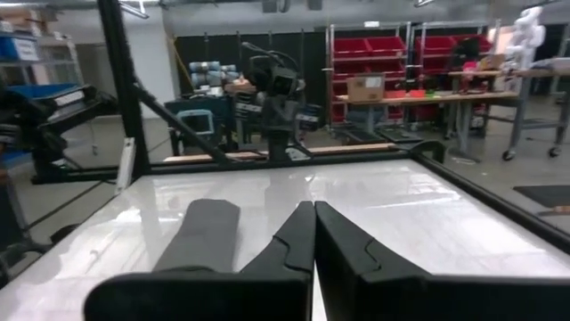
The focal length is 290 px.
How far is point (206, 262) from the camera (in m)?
0.32
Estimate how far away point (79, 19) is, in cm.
396.4
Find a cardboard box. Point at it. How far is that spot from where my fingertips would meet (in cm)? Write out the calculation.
Where the fingertips would meet: at (313, 210), depth ~ 10.9 cm
Cardboard box: at (365, 86), depth ~ 263.2 cm
Forward = object depth - fingertip depth = 263.2 - 10.9 = 252.3 cm
Right of the fingertips ~ 72.7 cm
Down from the fingertips ~ -71.2 cm
Distance = sqrt(forward**2 + right**2 + down**2) = sqrt(252.3**2 + 72.7**2 + (-71.2)**2) = 272.0 cm
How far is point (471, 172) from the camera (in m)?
2.67
